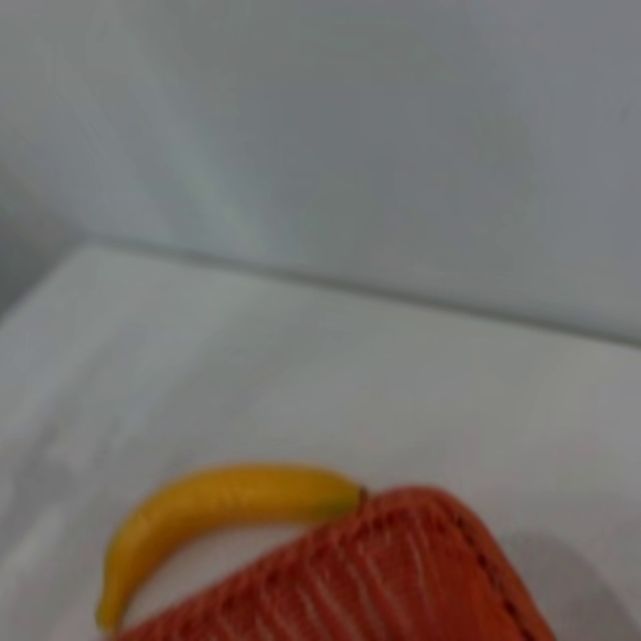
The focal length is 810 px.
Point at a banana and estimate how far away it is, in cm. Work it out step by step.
Position in the image: (214, 501)
Edges: (102, 580), (316, 467)
Size in pixels = sqrt((316 - 102)^2 + (580 - 467)^2) = 242 px
True size ≈ 15.9 cm
Distance = focal length * true size / size in pixels = 810 * 15.9 / 242 = 53.2 cm
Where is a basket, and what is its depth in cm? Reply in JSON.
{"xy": [387, 576], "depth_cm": 39.1}
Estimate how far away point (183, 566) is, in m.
0.52
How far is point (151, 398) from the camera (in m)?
0.67
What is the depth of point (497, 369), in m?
0.51
